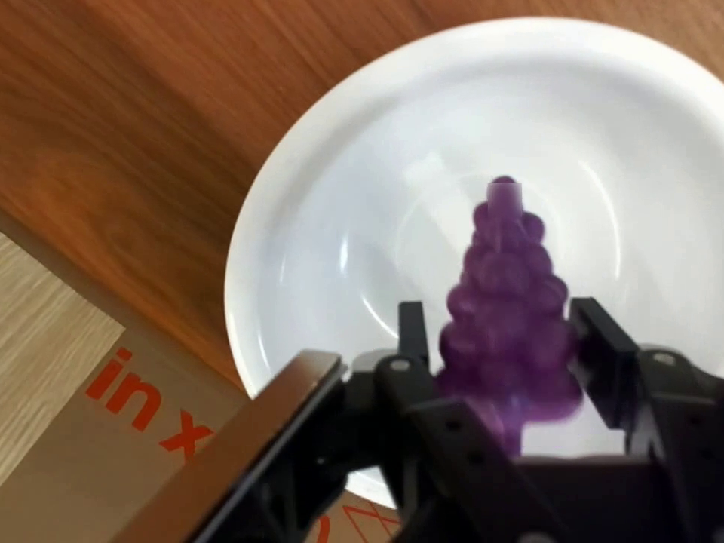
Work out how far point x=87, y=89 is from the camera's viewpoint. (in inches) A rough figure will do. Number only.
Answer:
10
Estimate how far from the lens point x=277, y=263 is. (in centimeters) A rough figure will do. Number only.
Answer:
22
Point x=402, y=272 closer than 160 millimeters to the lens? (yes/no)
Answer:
No.
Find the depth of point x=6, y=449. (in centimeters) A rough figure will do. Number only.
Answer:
24
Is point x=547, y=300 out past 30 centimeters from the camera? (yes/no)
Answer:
No.
